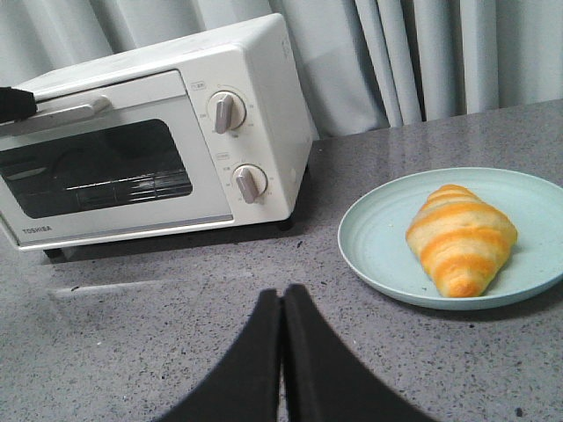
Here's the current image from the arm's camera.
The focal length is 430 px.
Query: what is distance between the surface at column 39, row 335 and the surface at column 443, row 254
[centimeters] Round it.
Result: Approx. 39 cm.
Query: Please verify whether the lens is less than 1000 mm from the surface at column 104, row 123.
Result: Yes.
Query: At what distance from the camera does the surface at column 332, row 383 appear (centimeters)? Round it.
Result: Approx. 7 cm.
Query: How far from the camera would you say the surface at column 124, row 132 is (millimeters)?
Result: Approx. 447 mm.
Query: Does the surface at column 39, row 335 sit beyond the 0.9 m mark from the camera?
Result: No.
